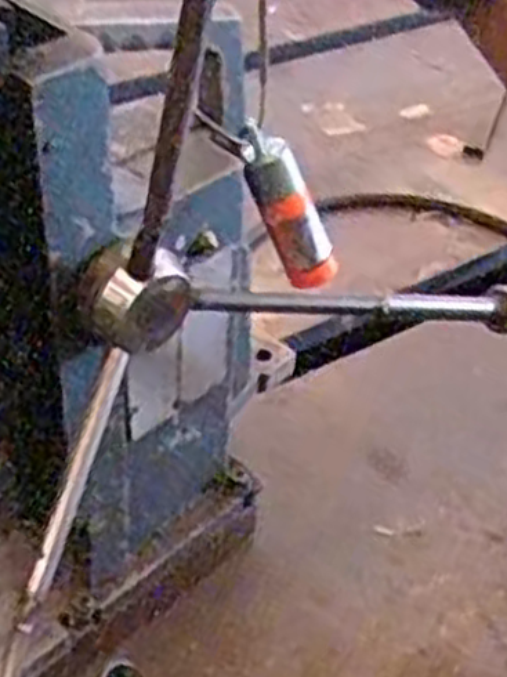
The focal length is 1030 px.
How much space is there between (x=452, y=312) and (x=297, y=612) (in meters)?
0.27

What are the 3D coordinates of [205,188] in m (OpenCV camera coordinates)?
(-0.026, -0.083, 0.568)

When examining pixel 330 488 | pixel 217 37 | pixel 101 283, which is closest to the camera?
pixel 101 283

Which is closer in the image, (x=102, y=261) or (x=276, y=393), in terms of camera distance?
(x=102, y=261)

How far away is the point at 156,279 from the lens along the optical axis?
509 mm

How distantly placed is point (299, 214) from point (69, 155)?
0.690 ft

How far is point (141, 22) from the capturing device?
510mm

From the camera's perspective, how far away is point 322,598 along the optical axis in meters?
0.77

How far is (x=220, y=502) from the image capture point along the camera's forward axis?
74.1cm

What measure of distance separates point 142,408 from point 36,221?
0.20 meters

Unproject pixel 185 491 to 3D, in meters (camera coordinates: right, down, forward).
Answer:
(-0.047, 0.106, 0.718)

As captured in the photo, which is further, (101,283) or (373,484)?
(373,484)

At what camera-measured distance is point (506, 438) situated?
91.2 cm

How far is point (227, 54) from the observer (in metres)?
0.57

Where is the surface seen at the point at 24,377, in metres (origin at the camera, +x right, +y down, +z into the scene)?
(-0.115, 0.020, 0.522)

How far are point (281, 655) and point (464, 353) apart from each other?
36.2 centimetres

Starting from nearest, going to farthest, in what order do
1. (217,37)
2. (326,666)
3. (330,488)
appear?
(217,37) → (326,666) → (330,488)

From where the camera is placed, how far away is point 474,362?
0.96 meters

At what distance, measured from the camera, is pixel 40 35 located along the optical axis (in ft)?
1.41

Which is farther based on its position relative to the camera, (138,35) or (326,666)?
(326,666)

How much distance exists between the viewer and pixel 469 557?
0.81 metres

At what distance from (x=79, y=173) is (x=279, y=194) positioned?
0.19 m

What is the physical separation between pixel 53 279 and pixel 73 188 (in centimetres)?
4.7
